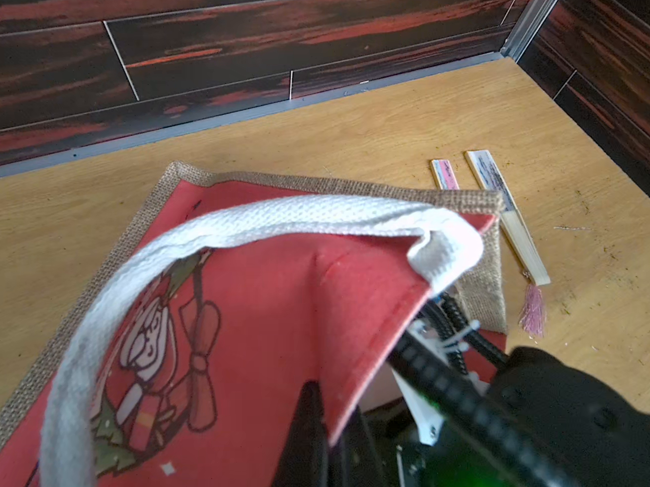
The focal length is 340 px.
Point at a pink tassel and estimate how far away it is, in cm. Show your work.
Position in the image: (534, 310)
Edge pixels: (530, 333), (540, 289)
Size in pixels = √((540 − 530)² + (333 − 289)²) = 45 px
Real size ≈ 5.6 cm
Depth = focal length × real size / size in pixels = 340 × 5.6 / 45 = 42.3 cm
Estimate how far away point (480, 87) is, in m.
0.622
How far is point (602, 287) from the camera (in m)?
0.446
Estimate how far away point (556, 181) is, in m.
0.528
